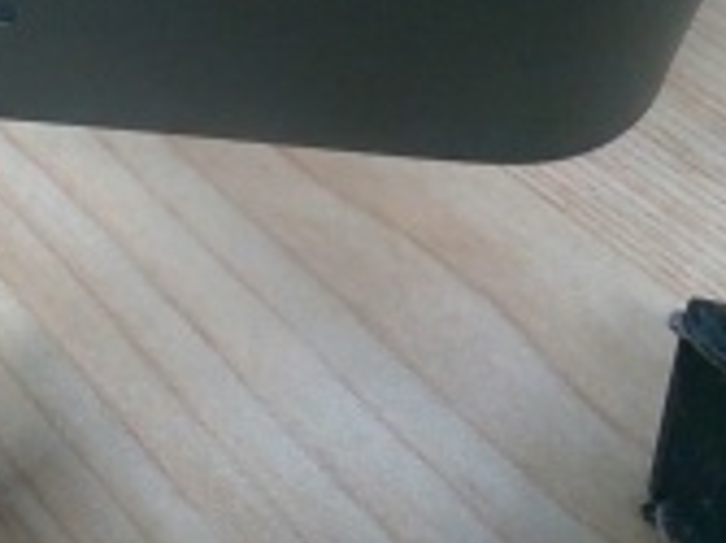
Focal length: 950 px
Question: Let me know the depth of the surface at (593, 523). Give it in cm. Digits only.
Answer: 10.6

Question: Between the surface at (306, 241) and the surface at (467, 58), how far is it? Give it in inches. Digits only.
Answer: 1.1

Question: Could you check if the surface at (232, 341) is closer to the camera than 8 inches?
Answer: yes

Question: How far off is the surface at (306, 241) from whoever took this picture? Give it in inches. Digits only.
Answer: 4.7

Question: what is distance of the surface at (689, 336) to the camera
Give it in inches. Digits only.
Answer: 3.5

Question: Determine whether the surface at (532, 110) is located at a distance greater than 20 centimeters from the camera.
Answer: no

